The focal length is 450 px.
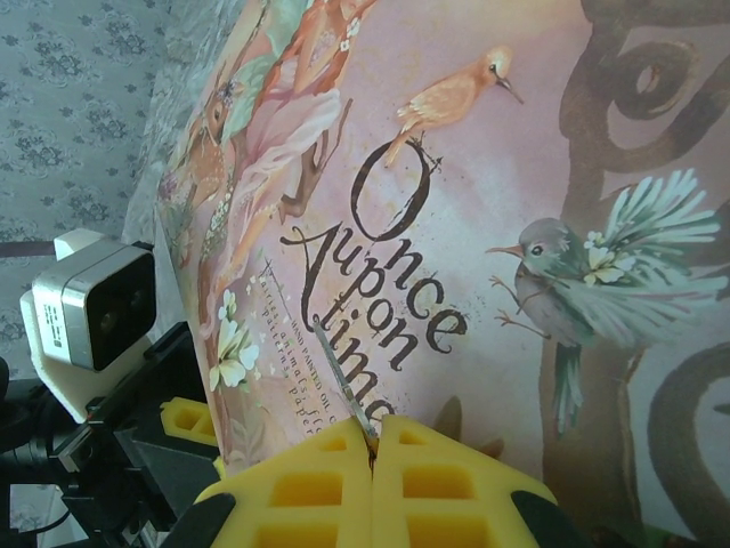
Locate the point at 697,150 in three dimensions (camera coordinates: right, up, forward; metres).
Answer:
(0.053, 0.020, 0.070)

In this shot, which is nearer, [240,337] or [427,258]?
[427,258]

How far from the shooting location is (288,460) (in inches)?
2.91

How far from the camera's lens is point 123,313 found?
18.6cm

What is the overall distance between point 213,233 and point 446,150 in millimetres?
114

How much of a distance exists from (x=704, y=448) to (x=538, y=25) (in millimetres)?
83

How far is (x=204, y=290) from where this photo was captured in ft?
0.603

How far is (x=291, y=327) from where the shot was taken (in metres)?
0.138

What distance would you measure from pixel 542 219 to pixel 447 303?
0.027 m

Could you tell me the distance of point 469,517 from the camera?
0.192 ft

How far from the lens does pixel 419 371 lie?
10.1cm

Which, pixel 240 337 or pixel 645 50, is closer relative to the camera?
pixel 645 50

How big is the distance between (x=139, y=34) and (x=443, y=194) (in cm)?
66.6

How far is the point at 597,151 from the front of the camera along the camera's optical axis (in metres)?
0.082

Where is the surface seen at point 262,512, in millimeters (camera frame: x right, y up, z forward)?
(-14, -32, 60)

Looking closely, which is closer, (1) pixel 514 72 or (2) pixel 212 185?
(1) pixel 514 72

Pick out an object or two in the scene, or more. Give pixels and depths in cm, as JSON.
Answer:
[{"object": "key", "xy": [343, 380], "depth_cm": 11.7}, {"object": "box lid", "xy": [456, 228], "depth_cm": 10.1}]

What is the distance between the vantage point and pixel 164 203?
0.768 feet
